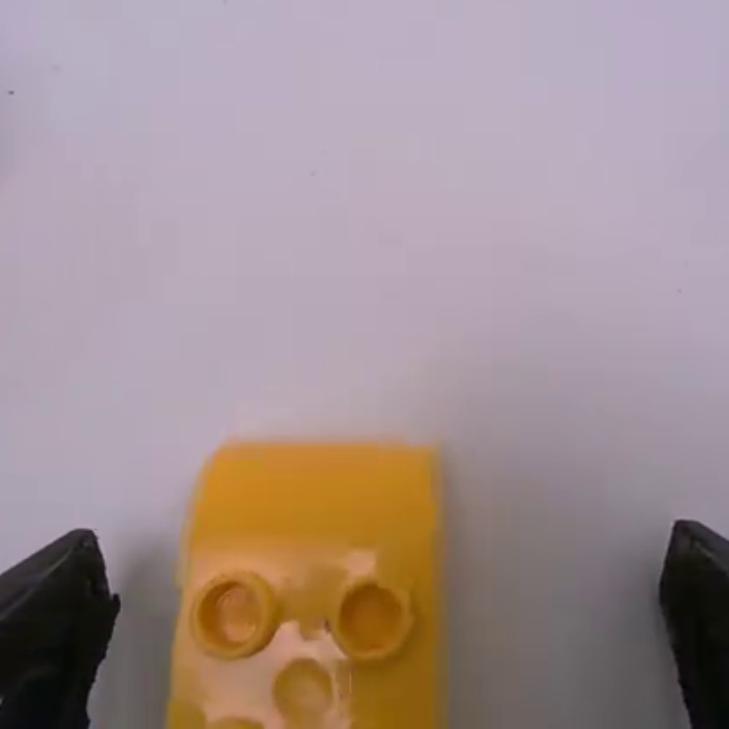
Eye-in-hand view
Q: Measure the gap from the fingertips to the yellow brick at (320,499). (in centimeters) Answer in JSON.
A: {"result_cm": 1.6}
